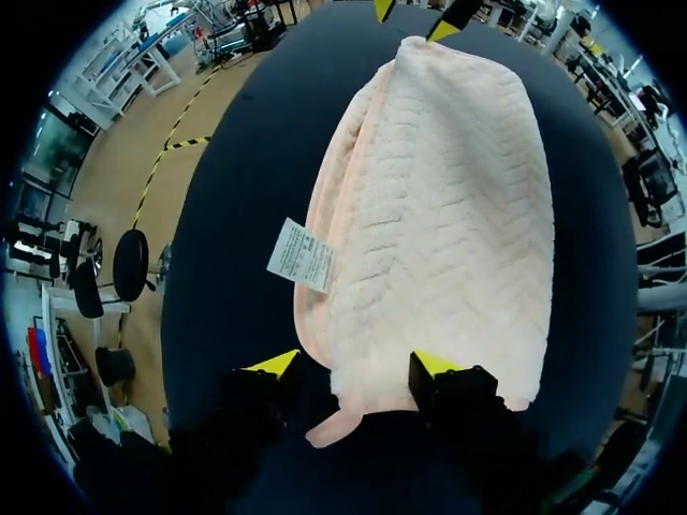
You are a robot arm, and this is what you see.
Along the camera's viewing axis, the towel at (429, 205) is 15.7 cm out.
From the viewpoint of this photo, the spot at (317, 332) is 14.3 cm away.
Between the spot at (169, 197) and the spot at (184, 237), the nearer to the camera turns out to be the spot at (184, 237).
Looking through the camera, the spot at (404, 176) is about 16.2 cm away.
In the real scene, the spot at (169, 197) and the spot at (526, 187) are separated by 146.4 cm, point to point.
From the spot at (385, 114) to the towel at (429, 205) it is 9.6 cm.
